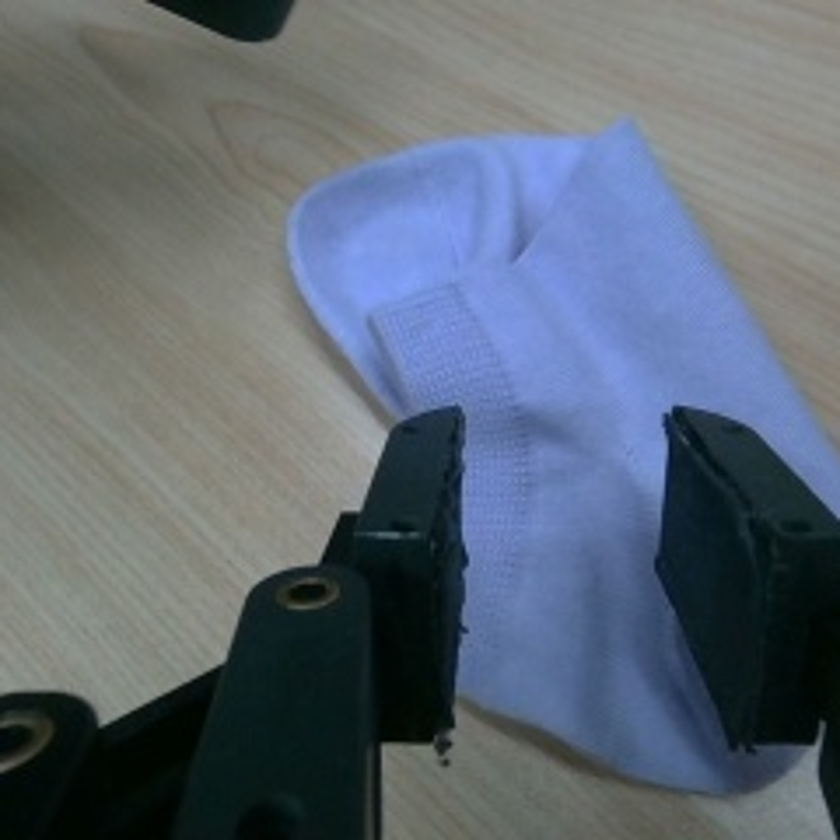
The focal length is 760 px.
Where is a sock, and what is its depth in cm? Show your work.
Location: (519, 292)
Opposite edges: (480, 141), (739, 787)
Apparent size = √((739 - 480)² + (787 - 141)²) = 696 px
Real size ≈ 13.5 cm
Depth = focal length · real size / apparent size = 760 · 13.5 / 696 = 14.7 cm
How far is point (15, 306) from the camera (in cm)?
16.8
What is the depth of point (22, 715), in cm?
5.7
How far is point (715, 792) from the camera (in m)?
0.115
